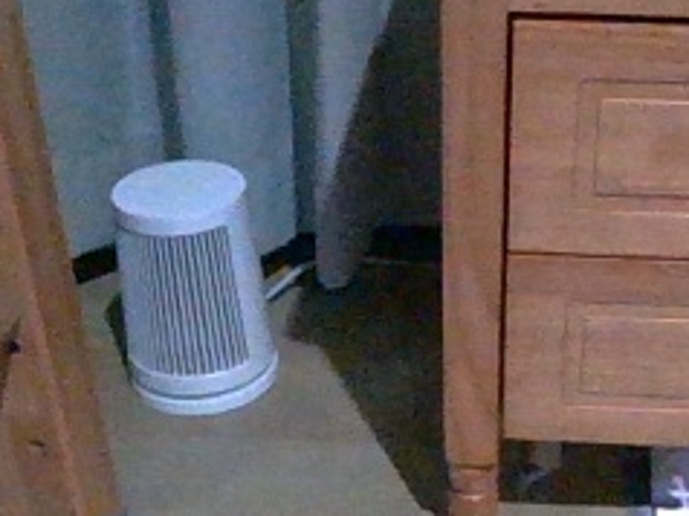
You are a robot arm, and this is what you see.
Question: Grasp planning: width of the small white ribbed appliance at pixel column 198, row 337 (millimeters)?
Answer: 116

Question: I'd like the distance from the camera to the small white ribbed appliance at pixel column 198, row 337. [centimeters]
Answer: 98.9

